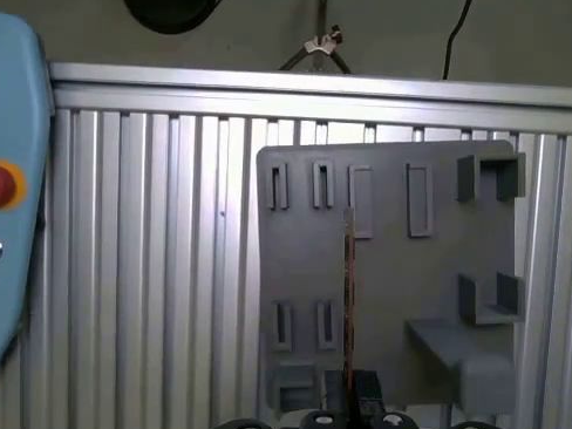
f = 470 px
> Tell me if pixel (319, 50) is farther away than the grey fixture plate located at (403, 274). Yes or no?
Yes.
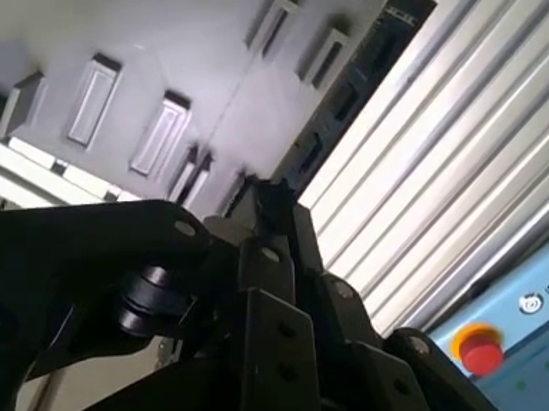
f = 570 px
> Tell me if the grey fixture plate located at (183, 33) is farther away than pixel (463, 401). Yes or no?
Yes.
